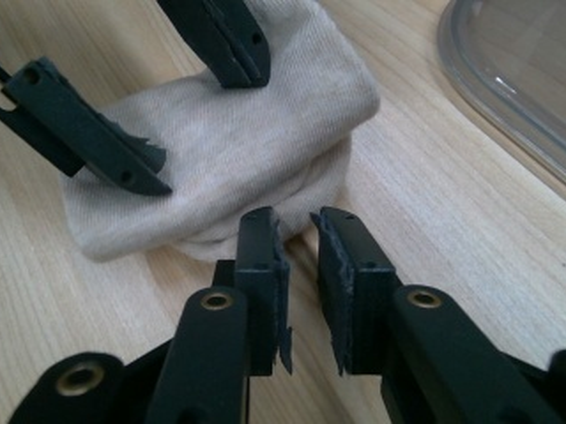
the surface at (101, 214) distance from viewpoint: 9.9 cm
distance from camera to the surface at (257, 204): 9.2 cm
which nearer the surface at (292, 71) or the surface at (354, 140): the surface at (292, 71)
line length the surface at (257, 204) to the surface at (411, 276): 5.2 cm
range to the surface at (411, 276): 11.2 cm
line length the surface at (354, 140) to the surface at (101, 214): 8.1 cm
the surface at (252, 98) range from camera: 10.3 cm
